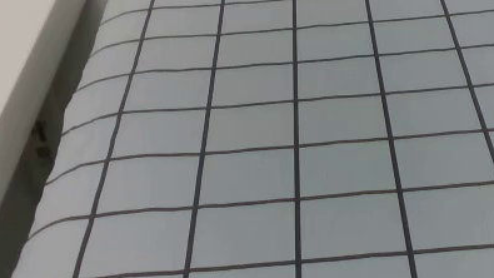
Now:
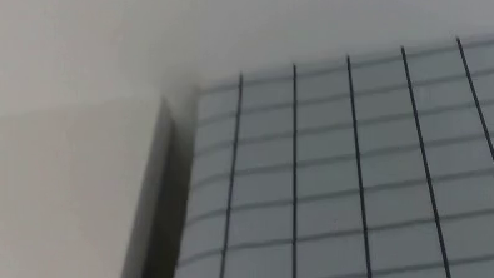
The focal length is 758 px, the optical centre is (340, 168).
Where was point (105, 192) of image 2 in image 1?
[2, 25]
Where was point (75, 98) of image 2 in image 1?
out of view
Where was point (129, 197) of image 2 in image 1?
[29, 30]
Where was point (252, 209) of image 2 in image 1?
[169, 41]
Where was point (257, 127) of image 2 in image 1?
out of view
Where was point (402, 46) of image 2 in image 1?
out of view
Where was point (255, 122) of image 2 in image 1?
out of view
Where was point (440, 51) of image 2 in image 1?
out of view
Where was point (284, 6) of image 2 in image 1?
out of view
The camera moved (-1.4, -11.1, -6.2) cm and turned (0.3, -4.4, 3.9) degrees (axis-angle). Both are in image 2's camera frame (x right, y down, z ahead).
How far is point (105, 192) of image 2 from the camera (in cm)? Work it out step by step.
In image 1: (2, 25)
Lens distortion: small
Corrected for the turn = (2, 25) rotated by (-0.3, 4.4, -3.9) degrees = (61, 54)
Shift in y = 54 - 192 = -138 px
Pixels from centre = 54 - 168 = -114 px
Depth = (focal length * move down - pixels from centre * move ahead) / shift = (758 * (-11.1) - (-114) * (-6.2)) / (-138) = (-8413.8 - 706.8) / (-138) = -9120.6 / (-138) = 66.1 cm
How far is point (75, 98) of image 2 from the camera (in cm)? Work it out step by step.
In image 1: out of view, so can't triangulate
Estimated depth: about 77.6 cm
